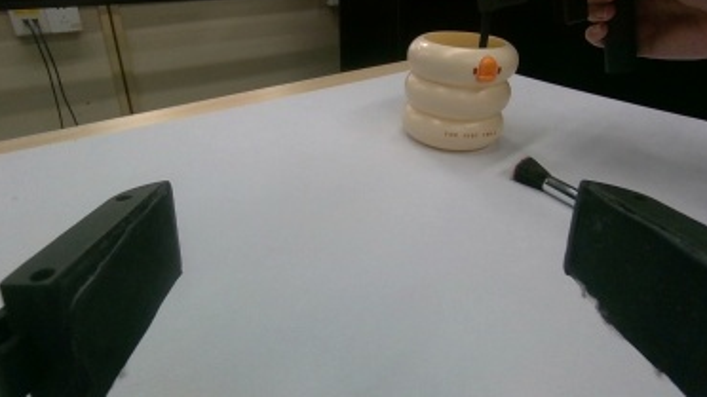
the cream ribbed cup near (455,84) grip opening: 3.8 in.
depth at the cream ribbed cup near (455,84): 14.5 in.
